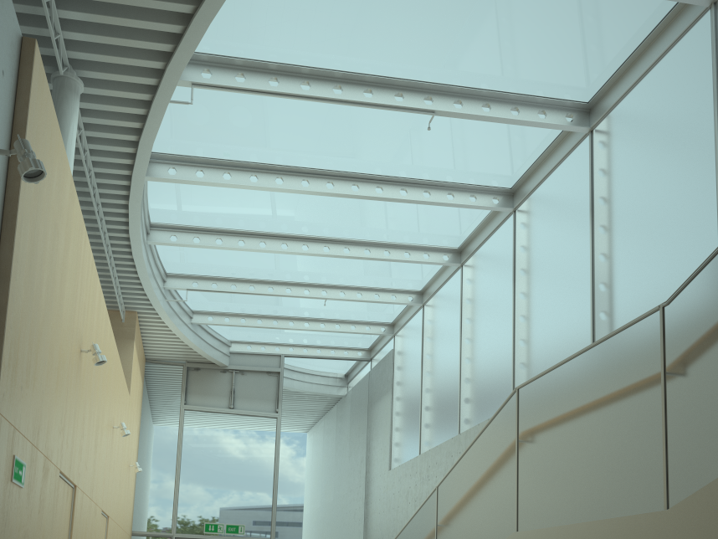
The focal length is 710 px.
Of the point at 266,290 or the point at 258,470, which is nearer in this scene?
the point at 266,290

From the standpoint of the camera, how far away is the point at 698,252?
5928 millimetres

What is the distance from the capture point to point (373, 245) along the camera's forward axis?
10.8 metres

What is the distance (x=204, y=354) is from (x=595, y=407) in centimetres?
1088

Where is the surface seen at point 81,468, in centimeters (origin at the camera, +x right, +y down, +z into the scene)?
(-257, 176, 631)

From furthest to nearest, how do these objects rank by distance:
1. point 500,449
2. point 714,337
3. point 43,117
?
1. point 500,449
2. point 43,117
3. point 714,337

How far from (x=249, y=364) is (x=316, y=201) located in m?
6.20

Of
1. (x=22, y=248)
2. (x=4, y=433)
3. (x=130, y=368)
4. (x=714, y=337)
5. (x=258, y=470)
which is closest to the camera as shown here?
(x=714, y=337)

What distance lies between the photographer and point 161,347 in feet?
45.1

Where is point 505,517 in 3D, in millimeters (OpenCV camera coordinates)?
(1031, 1673, 4733)

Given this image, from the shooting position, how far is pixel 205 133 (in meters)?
8.22

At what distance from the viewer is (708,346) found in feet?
10.6

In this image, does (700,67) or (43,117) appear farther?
(700,67)

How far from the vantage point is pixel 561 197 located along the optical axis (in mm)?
8390

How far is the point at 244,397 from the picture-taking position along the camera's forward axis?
14.7 metres

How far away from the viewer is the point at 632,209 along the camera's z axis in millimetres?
6985

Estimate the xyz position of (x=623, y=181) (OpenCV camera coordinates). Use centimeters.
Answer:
(245, -76, 723)

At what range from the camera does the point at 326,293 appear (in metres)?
12.3

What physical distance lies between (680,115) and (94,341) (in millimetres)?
5547

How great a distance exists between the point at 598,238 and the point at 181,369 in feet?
31.4

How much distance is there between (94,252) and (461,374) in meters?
5.26

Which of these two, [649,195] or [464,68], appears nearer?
[649,195]

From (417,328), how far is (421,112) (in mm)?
5715
